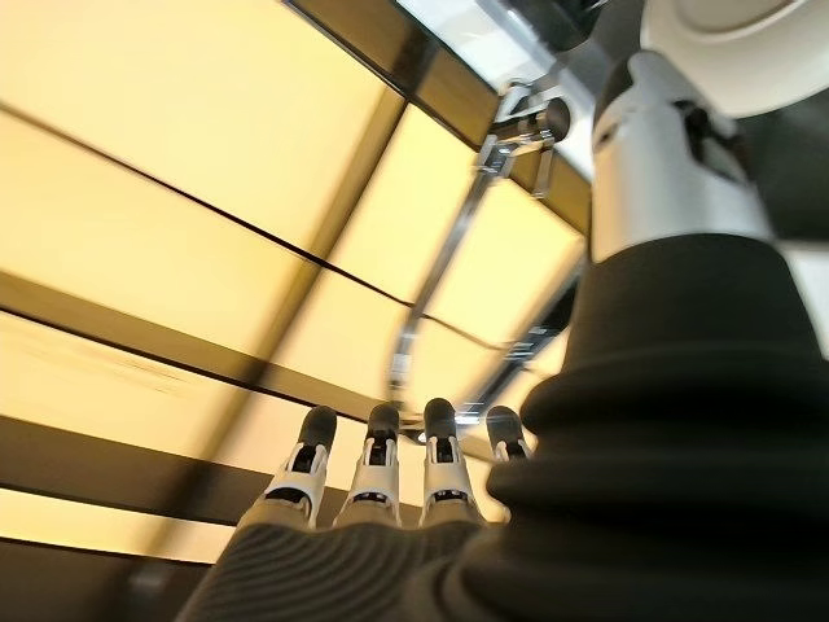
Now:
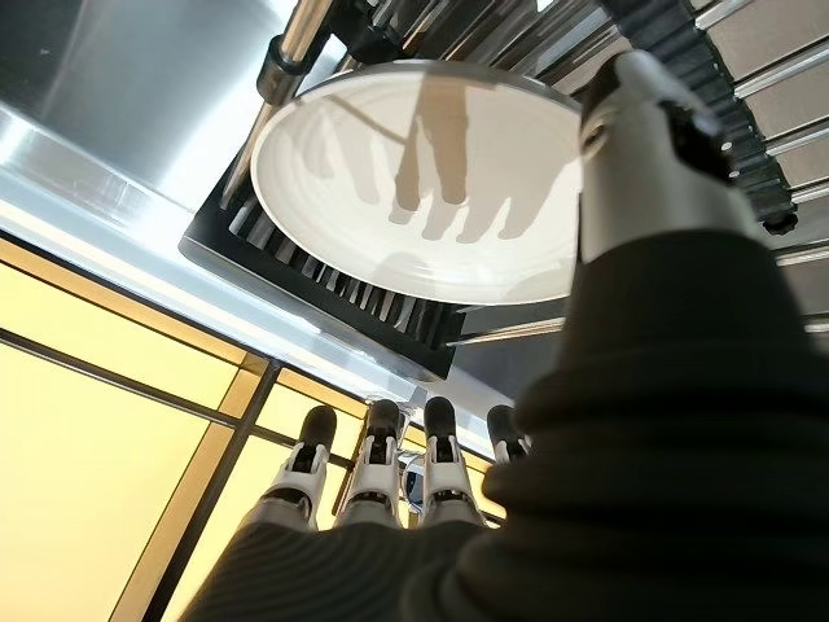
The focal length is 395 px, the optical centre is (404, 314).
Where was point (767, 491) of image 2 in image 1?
on the gripper
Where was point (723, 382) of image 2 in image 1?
on the gripper
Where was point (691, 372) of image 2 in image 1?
on the gripper
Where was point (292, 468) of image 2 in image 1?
on the gripper
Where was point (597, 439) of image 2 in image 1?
on the gripper
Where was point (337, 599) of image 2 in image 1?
on the gripper
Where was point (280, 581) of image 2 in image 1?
on the gripper
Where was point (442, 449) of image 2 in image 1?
on the gripper
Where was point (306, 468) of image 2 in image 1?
on the gripper
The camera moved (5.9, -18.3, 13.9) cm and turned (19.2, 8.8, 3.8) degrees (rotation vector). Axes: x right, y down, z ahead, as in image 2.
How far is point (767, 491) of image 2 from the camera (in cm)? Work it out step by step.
Same point in image 1: it moves with the camera, so can't triangulate
Depth ≈ 4.0 cm
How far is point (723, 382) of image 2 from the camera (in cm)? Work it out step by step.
Same point in image 1: it moves with the camera, so can't triangulate
Depth ≈ 4.6 cm
